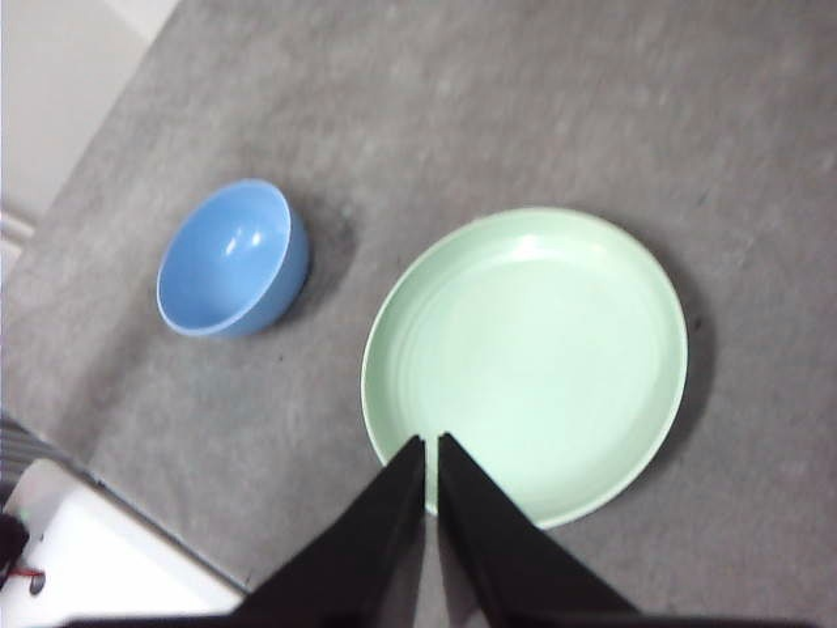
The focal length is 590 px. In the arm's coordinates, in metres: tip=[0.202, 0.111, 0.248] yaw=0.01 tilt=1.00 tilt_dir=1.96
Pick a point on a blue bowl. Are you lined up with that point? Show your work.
Blue bowl: at (233, 267)
Going straight down, the gripper lands at: (650, 575)
Error right in the image ≈ -0.301 m
Error up in the image ≈ 0.258 m
Image right, in the arm's axes = (cos(yaw), sin(yaw)) = (cos(0.01), sin(0.01)) = (1.000, 0.010)
Image up, in the arm's axes = (-sin(yaw), cos(yaw)) = (-0.010, 1.000)
Move = error right * image right + error up * image up = -0.301 * (1.000, 0.010) + 0.258 * (-0.010, 1.000) = (-0.304, 0.255) m
New position = tip + move = (0.202, 0.111) + (-0.304, 0.255) = (-0.102, 0.366) m
Length of the move = sqrt((-0.304)^2 + 0.255^2) = 0.397 m
Lined up (within 0.02 m)? 0.397 >= 0.02, so no
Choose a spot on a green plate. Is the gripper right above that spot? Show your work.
Green plate: at (527, 339)
Going straight down, the gripper lands at: (650, 575)
Error right in the image ≈ -0.047 m
Error up in the image ≈ 0.135 m
Image right, in the arm's axes = (cos(yaw), sin(yaw)) = (cos(0.01), sin(0.01)) = (1.000, 0.010)
Image up, in the arm's axes = (-sin(yaw), cos(yaw)) = (-0.010, 1.000)
Move = error right * image right + error up * image up = -0.047 * (1.000, 0.010) + 0.135 * (-0.010, 1.000) = (-0.048, 0.135) m
New position = tip + move = (0.202, 0.111) + (-0.048, 0.135) = (0.154, 0.246) m
Length of the move = sqrt((-0.048)^2 + 0.135^2) = 0.143 m
Lined up (within 0.02 m)? 0.143 >= 0.02, so no
